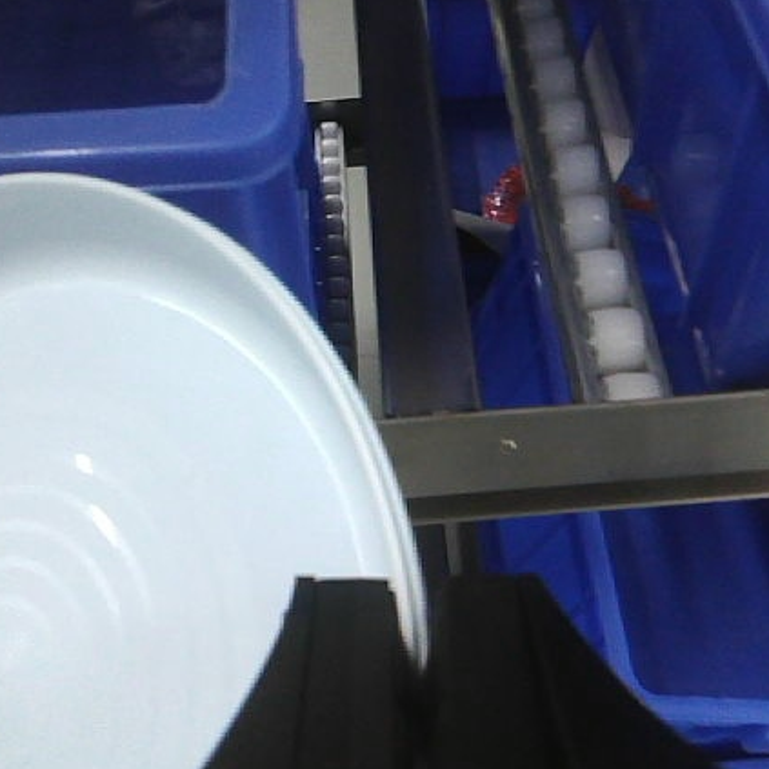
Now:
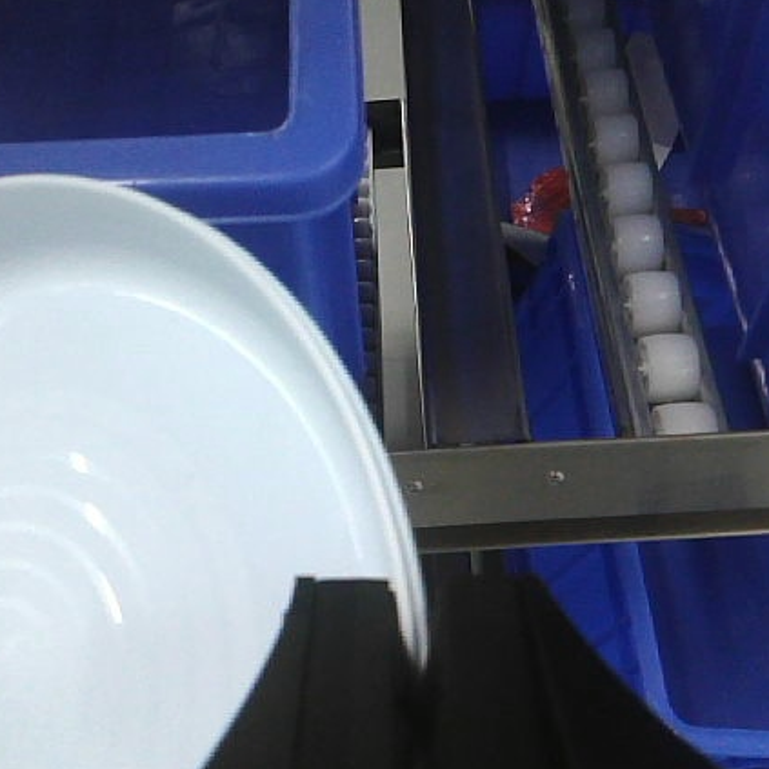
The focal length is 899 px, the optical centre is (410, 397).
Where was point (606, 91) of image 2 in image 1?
[554, 79]
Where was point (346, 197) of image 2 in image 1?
[286, 163]
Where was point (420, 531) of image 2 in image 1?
hidden
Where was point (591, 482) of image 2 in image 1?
[541, 450]
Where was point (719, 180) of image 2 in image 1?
[659, 160]
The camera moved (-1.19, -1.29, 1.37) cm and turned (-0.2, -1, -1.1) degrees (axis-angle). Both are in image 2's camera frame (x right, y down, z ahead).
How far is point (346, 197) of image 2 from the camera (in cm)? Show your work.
In image 1: (286, 163)
Lens distortion: small
Corrected for the turn = (286, 163) rotated by (0.2, 1, 1.1) degrees = (306, 158)
Shift in x = 306 - 346 = -40 px
Pixels from centre = 306 - 410 = -104 px
Depth = (focal length * move right - pixels from centre * move ahead) / shift = (899 * (-1.19) - (-104) * 1.37) / (-40) = (-1069.81 - (-142.48)) / (-40) = -927.33 / (-40) = 23.2 cm
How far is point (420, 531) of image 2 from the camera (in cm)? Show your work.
In image 1: hidden, so can't triangulate
Depth by eye ~ 40.9 cm
